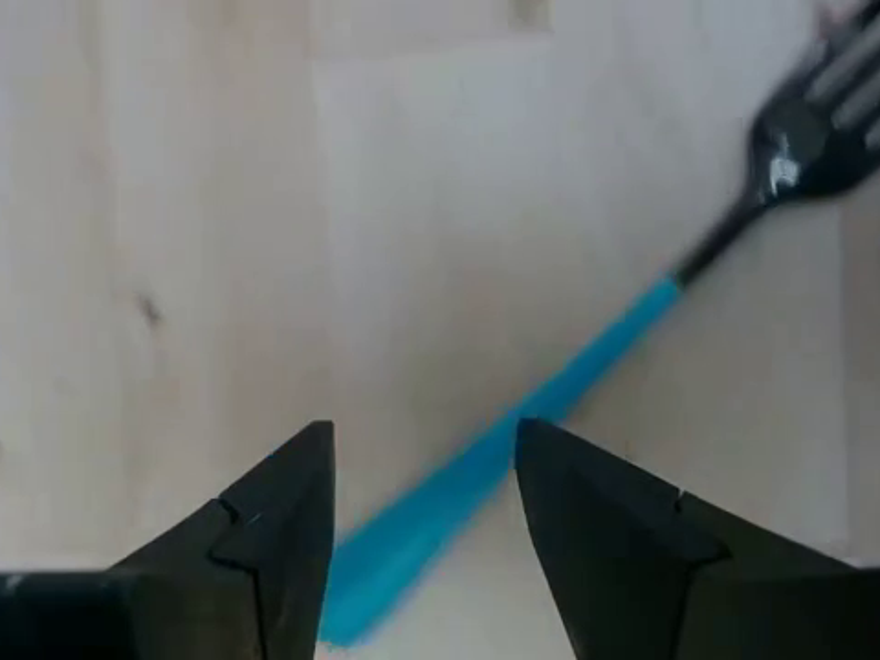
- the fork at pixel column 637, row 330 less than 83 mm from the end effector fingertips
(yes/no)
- Yes
